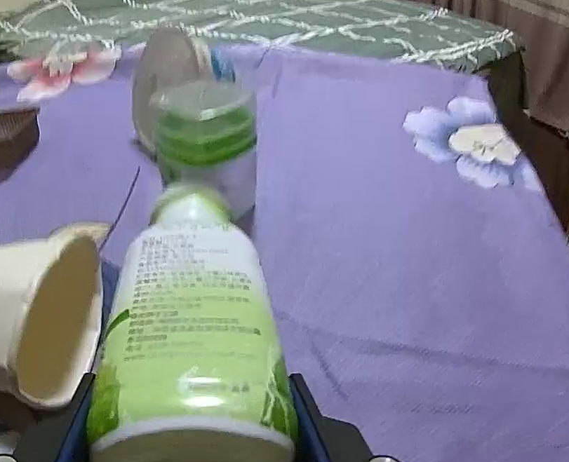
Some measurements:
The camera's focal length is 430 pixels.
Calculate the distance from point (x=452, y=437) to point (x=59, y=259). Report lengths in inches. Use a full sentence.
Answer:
From point (x=452, y=437) to point (x=59, y=259) it is 6.6 inches.
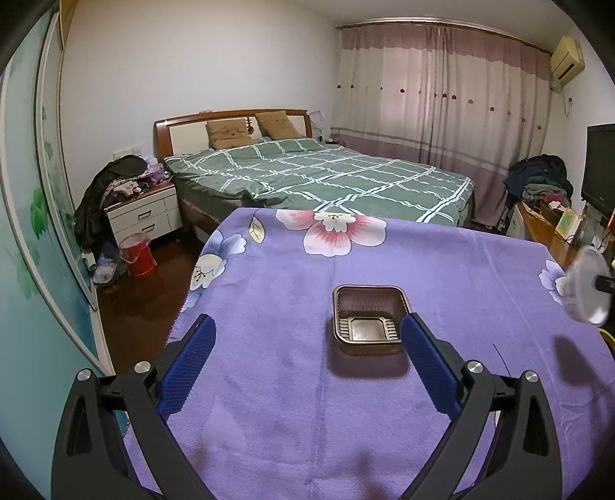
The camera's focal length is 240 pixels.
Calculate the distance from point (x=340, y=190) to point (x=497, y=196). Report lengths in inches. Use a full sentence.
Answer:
From point (x=340, y=190) to point (x=497, y=196) it is 89.5 inches.
